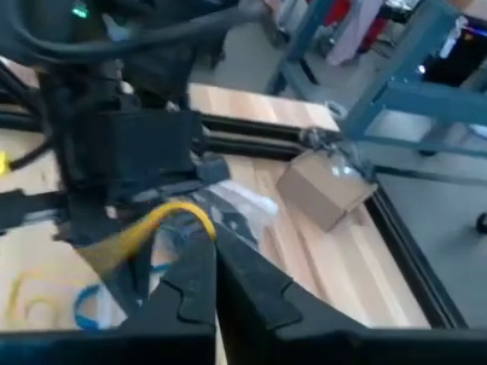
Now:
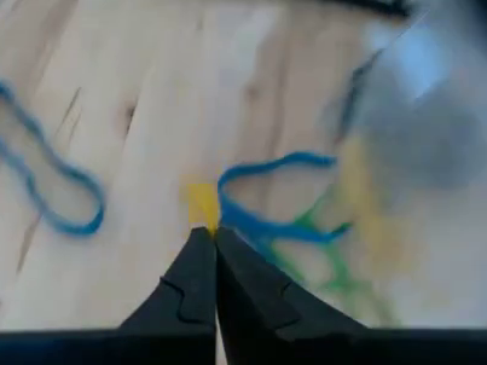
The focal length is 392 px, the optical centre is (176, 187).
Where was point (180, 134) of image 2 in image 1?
[39, 271]
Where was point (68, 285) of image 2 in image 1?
out of view
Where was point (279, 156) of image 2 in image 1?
hidden
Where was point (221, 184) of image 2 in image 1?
[77, 305]
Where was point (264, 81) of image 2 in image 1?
hidden
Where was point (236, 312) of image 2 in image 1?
on the gripper
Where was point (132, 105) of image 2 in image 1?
out of view
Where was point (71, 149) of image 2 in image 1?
out of view
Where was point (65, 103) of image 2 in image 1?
out of view
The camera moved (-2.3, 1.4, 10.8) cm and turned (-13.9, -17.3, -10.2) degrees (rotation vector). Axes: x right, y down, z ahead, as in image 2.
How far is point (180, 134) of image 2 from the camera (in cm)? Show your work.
In image 1: (39, 271)
Lens distortion: small
Without the rotation = (39, 271) rotated by (13.9, 17.3, 10.2) degrees = (160, 159)
Disparity in y = 159 - 134 = 25 px
Pixels from centre = 159 - 187 = -28 px
Depth = (focal length * move down - pixels from centre * move ahead) / disparity = (392 * 1.4 - (-28) * 10.8) / 25 = (548.8 - (-302.4)) / 25 = 851.2 / 25 = 34.0 cm
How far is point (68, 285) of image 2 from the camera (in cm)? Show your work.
In image 1: out of view, so can't triangulate
Estimated depth: about 27.4 cm
